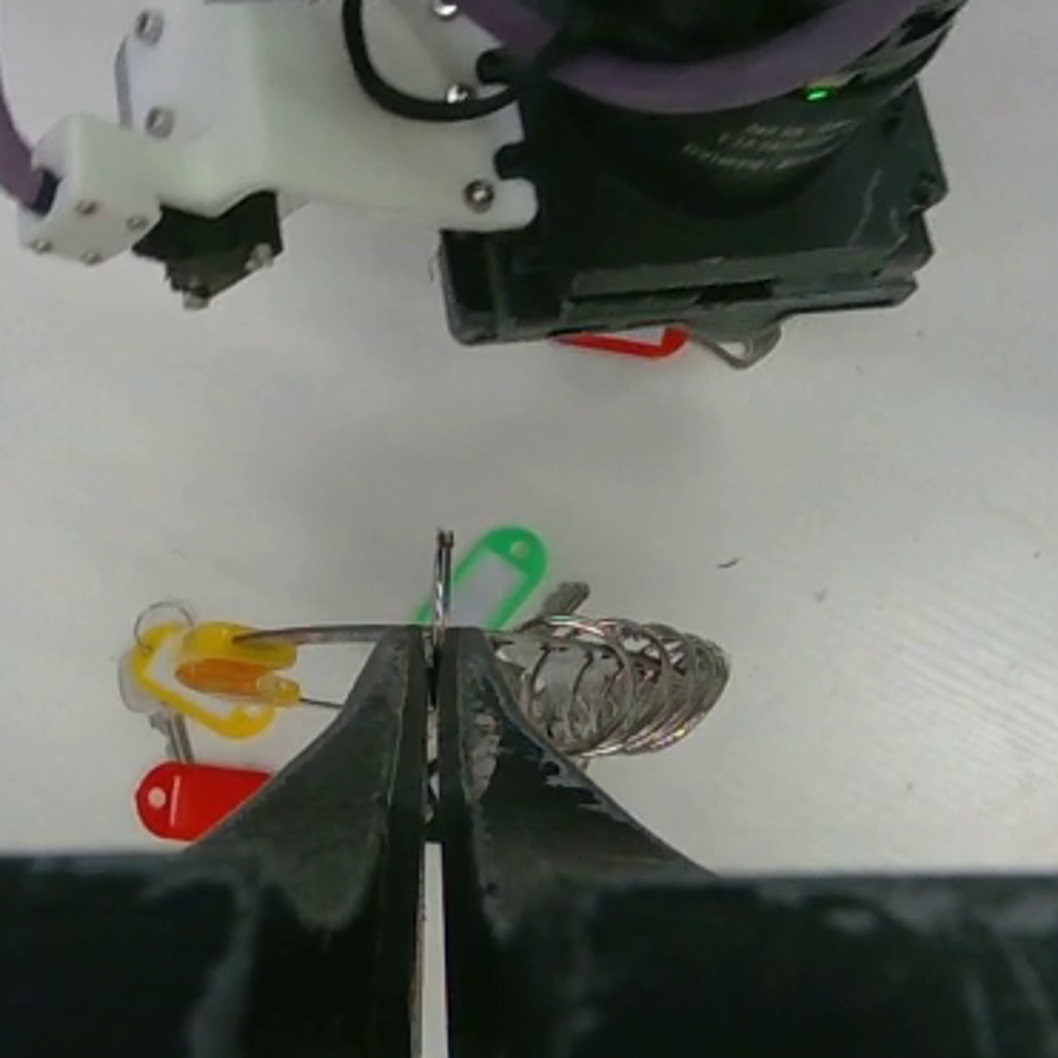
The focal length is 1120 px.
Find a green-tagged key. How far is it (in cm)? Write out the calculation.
Pixel: (500, 574)
Edge pixels: (454, 572), (539, 581)
Size in the image = √((539 − 454)² + (581 − 572)²) = 85 px
Real size ≈ 2.5 cm
Depth = focal length × real size / size in the image = 1120 × 2.5 / 85 = 32.9 cm
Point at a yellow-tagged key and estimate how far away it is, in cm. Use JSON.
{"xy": [232, 717], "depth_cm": 33.0}
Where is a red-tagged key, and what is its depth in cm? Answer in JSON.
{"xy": [201, 797], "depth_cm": 32.0}
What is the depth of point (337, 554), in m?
0.340
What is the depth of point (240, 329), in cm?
37.0
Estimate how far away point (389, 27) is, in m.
0.193
